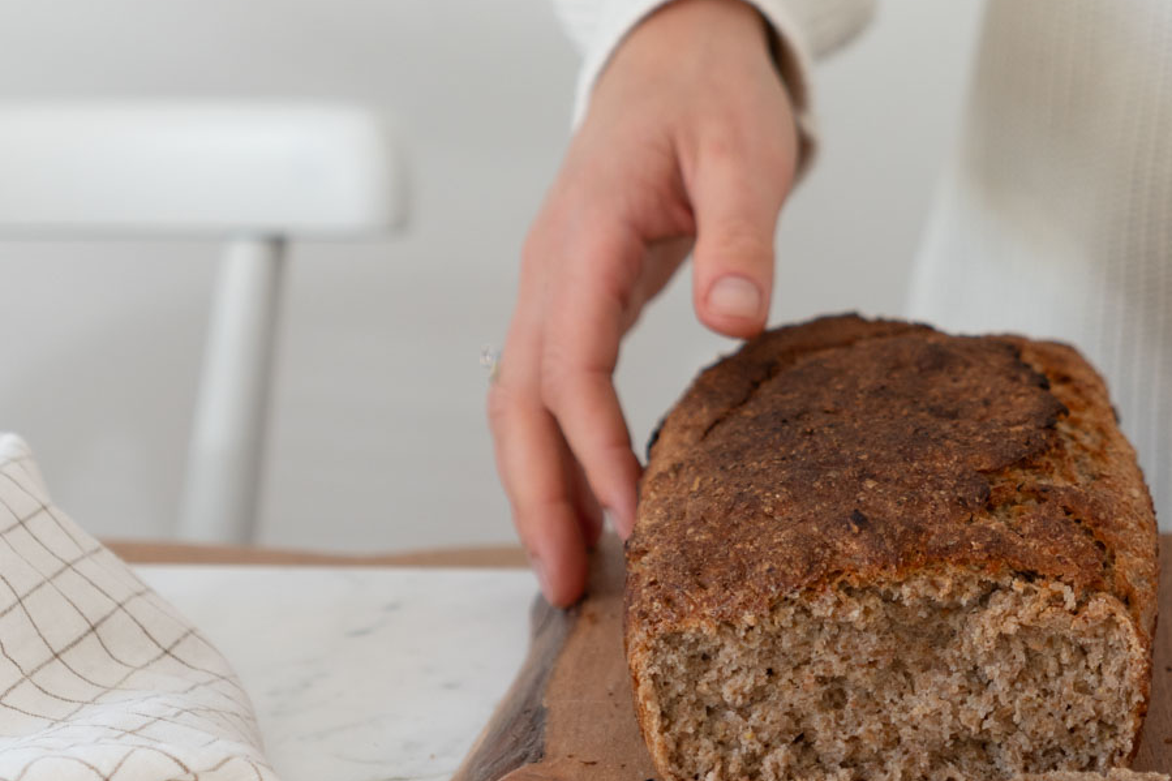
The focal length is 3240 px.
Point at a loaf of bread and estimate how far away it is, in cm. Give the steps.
Location: (889, 569)
Opposite edges: (627, 630), (1147, 509)
Size in pixels = √((1147 − 627)² + (630 − 509)²) = 534 px
Real size ≈ 12.2 cm
Distance from the camera = focal length × real size / size in pixels = 3240 × 12.2 / 534 = 74.0 cm
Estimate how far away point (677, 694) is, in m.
0.727
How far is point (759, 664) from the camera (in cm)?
72.8
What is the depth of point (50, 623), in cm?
75.9
